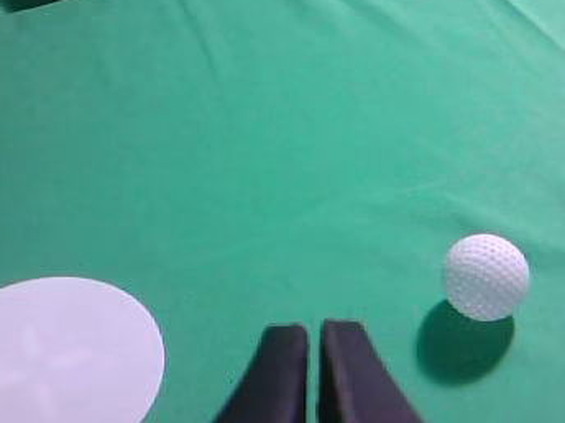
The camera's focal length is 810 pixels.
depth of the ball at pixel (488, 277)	36.1 cm
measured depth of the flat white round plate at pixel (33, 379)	39.4 cm
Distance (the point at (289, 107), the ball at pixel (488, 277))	22.7 cm
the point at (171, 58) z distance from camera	61.9 cm
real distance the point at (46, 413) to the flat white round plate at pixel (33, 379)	2.3 cm
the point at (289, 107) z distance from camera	54.5 cm
